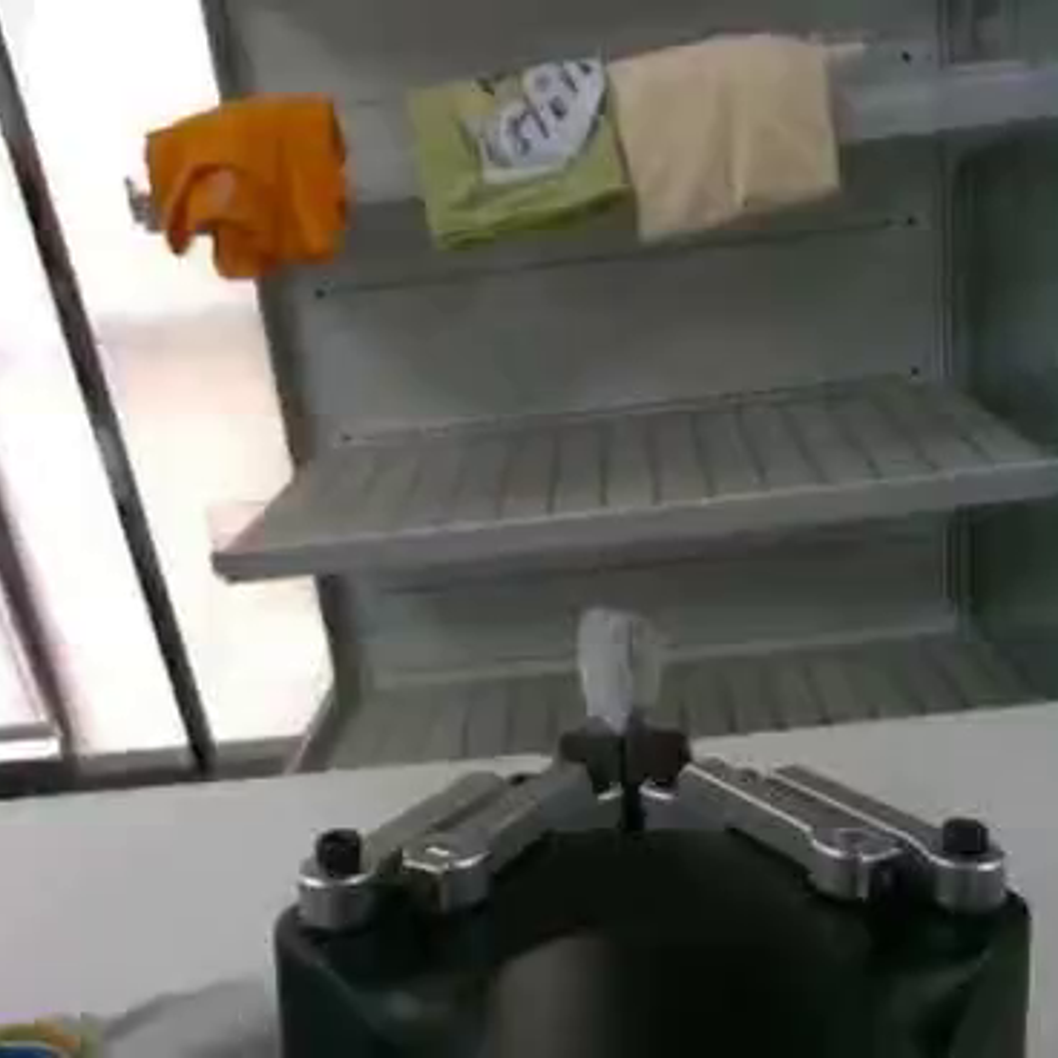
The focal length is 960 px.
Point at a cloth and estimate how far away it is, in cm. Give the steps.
Pixel: (717, 102)
Edge pixels: (626, 151), (829, 109)
Apparent size = √((829 - 626)² + (151 - 109)²) = 207 px
Real size ≈ 18.5 cm
Distance from the camera = focal length × real size / apparent size = 960 × 18.5 / 207 = 85.8 cm
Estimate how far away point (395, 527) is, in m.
1.020
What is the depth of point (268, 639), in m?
1.720
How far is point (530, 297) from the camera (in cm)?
128.1
